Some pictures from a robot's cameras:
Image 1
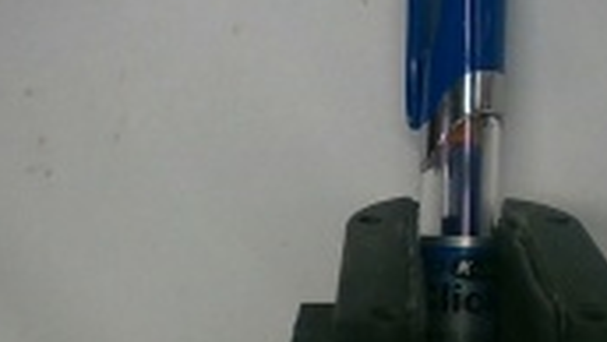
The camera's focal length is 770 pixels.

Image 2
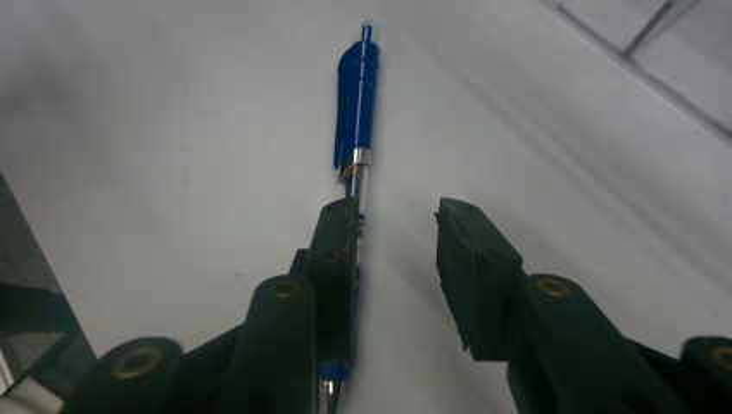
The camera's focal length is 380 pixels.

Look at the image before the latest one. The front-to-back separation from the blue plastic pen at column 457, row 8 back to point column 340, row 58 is 3.1 cm.
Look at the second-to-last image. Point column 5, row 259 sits 14.6 cm from the camera.
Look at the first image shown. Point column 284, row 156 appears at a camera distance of 12.5 cm.
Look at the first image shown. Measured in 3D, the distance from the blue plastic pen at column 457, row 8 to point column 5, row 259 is 9.7 cm.
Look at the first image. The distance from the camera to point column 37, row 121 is 14.5 cm.
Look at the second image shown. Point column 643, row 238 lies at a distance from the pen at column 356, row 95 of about 10.9 cm.
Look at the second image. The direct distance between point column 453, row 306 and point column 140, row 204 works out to 14.5 cm.
